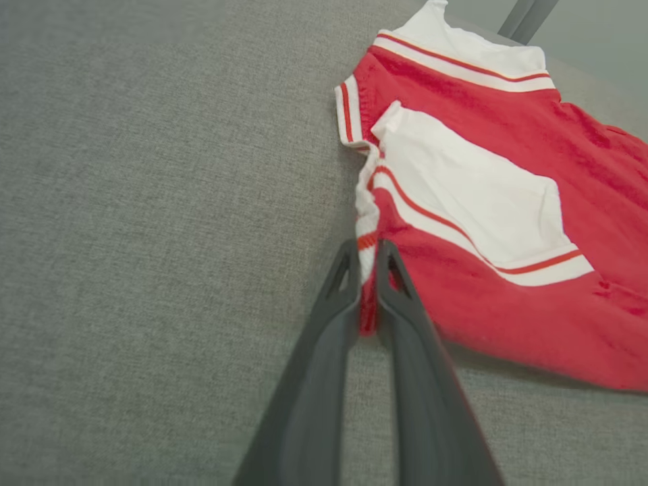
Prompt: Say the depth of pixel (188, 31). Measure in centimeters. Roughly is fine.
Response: It's 22 cm away.

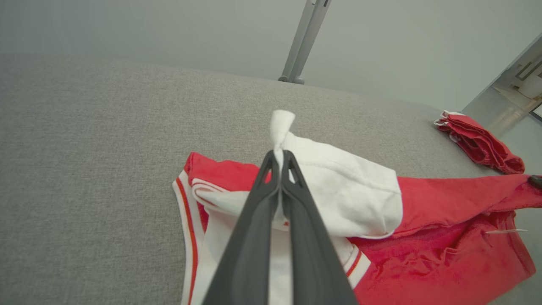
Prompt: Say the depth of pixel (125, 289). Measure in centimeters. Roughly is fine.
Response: It's 13 cm away.

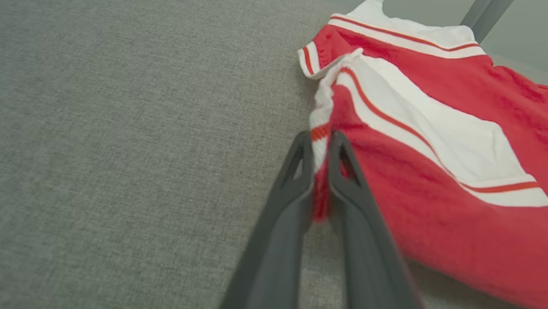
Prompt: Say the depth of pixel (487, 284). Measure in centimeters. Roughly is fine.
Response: It's 13 cm away.

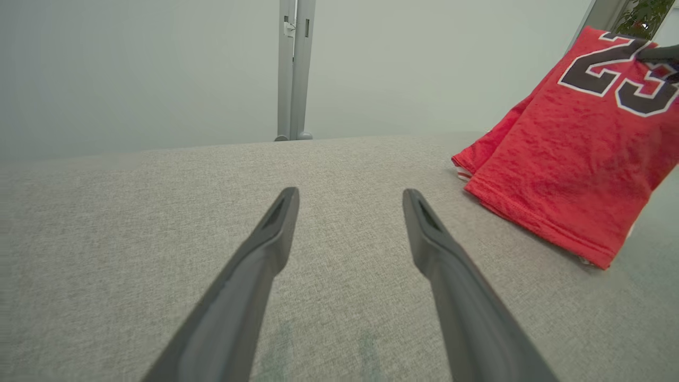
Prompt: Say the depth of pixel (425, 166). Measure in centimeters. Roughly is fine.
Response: It's 35 cm away.

